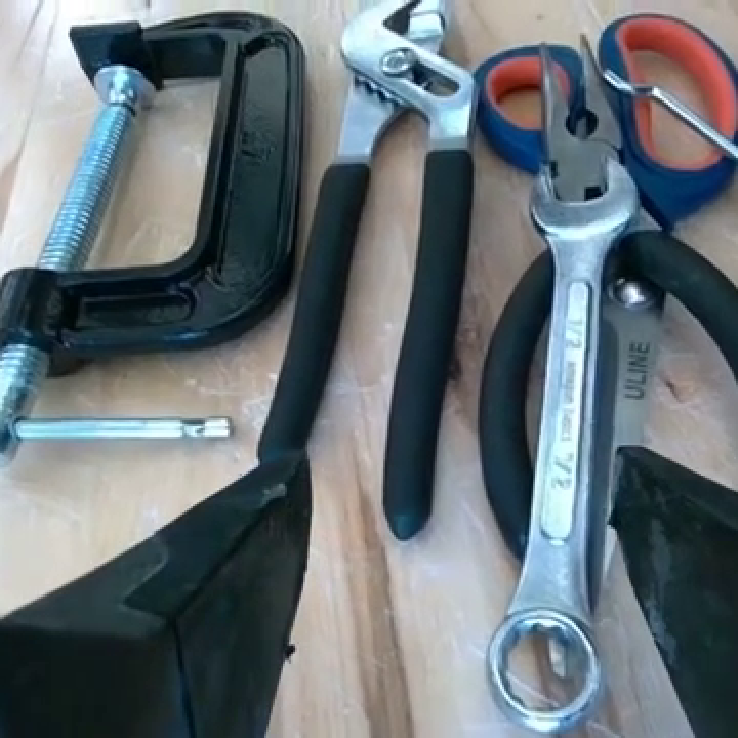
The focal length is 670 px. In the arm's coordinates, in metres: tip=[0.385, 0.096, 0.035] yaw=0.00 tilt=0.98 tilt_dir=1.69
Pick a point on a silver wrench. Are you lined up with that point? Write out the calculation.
Silver wrench: at (558, 472)
Spot straight below the gripper: (487, 564)
Error right in the image ~ 0.017 m
Error up in the image ~ 0.013 m
Image right, in the arm's axes = (cos(yaw), sin(yaw)) = (cos(0.00), sin(0.00)) = (1.000, 0.000)
Image up, in the arm's axes = (-sin(yaw), cos(yaw)) = (0.000, 1.000)
Move = error right * image right + error up * image up = 0.017 * (1.000, 0.000) + 0.013 * (0.000, 1.000) = (0.017, 0.013) m
Goal = tip + move = (0.385, 0.096) + (0.017, 0.013) = (0.402, 0.109) m
Length of the move = sqrt(0.017**2 + 0.013**2) = 0.021 m
Lined up (within 0.02 m)? 0.021 >= 0.02, so no
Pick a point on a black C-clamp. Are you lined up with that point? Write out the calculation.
Black C-clamp: at (255, 181)
Spot straight below the gripper: (487, 564)
Error right in the image ~ -0.062 m
Error up in the image ~ 0.116 m
Image right, in the arm's axes = (cos(yaw), sin(yaw)) = (cos(0.00), sin(0.00)) = (1.000, 0.000)
Image up, in the arm's axes = (-sin(yaw), cos(yaw)) = (0.000, 1.000)
Move = error right * image right + error up * image up = -0.062 * (1.000, 0.000) + 0.116 * (0.000, 1.000) = (-0.062, 0.116) m
Goal = tip + move = (0.385, 0.096) + (-0.062, 0.116) = (0.323, 0.212) m
Length of the move = sqrt((-0.062)**2 + 0.116**2) = 0.132 m
Lined up (within 0.02 m)? 0.132 >= 0.02, so no
